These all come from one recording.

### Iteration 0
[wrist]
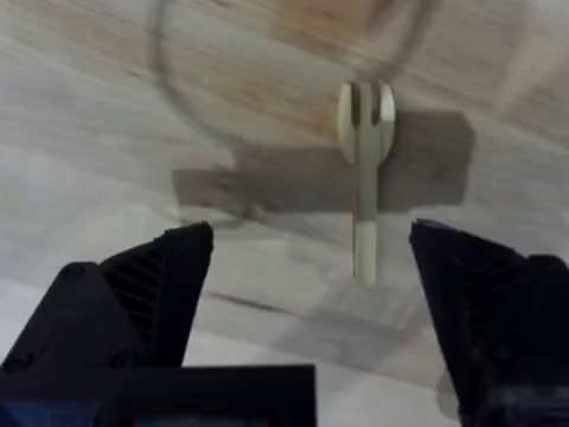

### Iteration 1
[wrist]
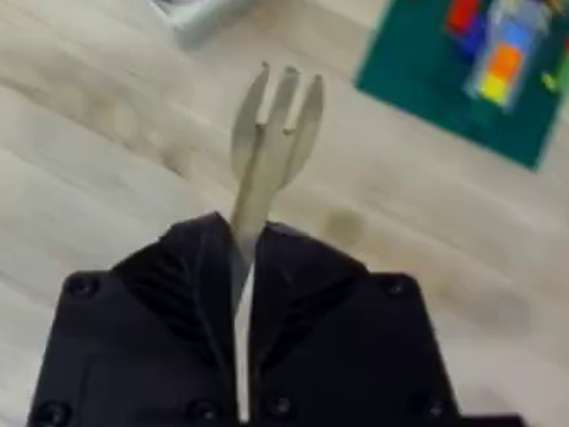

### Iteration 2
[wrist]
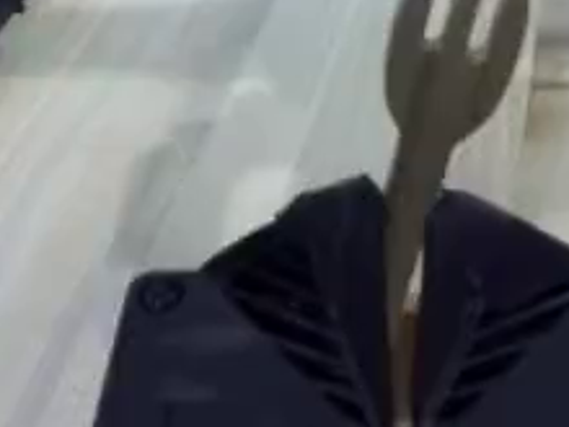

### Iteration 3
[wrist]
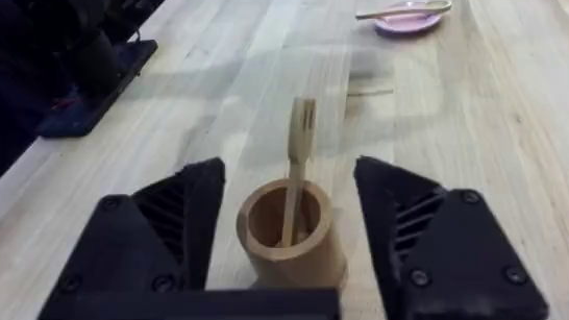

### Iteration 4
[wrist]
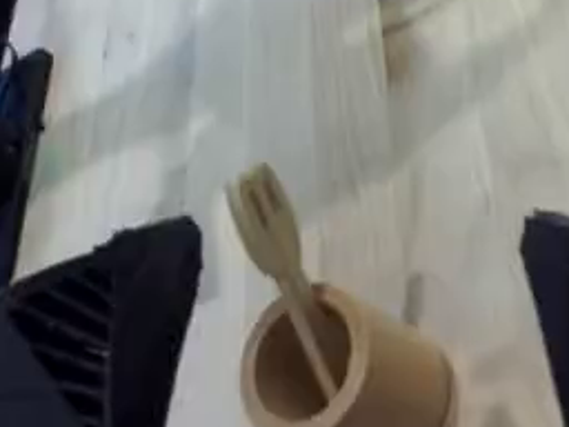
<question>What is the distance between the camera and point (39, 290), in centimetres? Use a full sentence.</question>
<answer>The distance between the lens and point (39, 290) is 16.9 centimeters.</answer>
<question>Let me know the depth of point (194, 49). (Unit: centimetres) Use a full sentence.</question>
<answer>Point (194, 49) lies at roughly 52.2 centimeters from the camera.</answer>
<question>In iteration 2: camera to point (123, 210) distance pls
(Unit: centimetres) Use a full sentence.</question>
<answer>Along the camera's viewing axis, point (123, 210) is 39.7 centimeters out.</answer>
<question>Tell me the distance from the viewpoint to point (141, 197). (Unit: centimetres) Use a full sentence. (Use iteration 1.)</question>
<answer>The z-distance from the camera to point (141, 197) is 48.5 centimeters.</answer>
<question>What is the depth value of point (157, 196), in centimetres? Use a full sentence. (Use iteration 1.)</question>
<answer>The scene depth at point (157, 196) is 48.6 centimeters.</answer>
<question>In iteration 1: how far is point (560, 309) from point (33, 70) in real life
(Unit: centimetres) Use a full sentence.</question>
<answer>The estimated distance from point (560, 309) to point (33, 70) is 46.5 centimeters.</answer>
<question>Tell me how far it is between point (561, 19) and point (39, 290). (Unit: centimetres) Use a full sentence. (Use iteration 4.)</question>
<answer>Point (39, 290) lies at a distance from point (561, 19) of about 27.1 centimeters.</answer>
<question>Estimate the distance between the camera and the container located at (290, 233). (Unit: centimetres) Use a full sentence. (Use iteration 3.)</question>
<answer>The container located at (290, 233) lies at roughly 22.9 centimeters from the camera.</answer>
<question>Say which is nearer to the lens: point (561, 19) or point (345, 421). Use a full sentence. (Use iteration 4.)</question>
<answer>Weighing point (561, 19) against point (345, 421) for camera distance, the nearer is point (345, 421).</answer>
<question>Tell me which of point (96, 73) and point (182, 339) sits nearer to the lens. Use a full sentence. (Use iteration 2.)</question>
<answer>Between point (96, 73) and point (182, 339), the one more in the foreground is point (182, 339).</answer>
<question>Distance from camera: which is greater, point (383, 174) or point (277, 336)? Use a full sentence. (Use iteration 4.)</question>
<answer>Ranking point (383, 174) and point (277, 336) by depth, the farther comes out as point (383, 174).</answer>
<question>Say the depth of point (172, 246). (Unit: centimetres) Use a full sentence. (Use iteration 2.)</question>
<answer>Seen from the camera, point (172, 246) lies at a depth of 37.3 centimeters.</answer>
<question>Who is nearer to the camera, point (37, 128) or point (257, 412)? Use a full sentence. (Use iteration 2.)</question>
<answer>Checking point (37, 128) against point (257, 412), the one with less depth is point (257, 412).</answer>
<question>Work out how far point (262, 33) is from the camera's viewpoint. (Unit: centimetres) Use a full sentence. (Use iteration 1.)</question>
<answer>The distance between the camera and point (262, 33) comes out to 51.1 centimeters.</answer>
